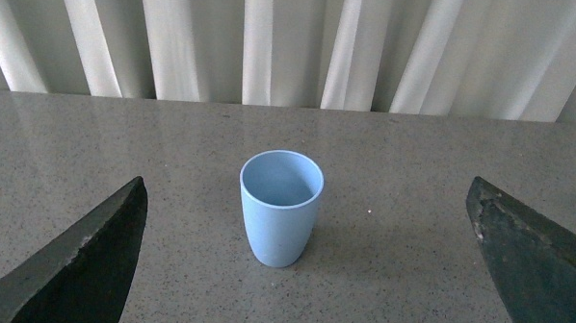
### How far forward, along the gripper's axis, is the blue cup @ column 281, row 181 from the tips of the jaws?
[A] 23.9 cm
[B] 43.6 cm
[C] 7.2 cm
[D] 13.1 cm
[A] 23.9 cm

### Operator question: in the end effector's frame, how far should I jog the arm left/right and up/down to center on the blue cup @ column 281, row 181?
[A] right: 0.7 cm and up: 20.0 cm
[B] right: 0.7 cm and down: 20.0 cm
[B] right: 0.7 cm and down: 20.0 cm

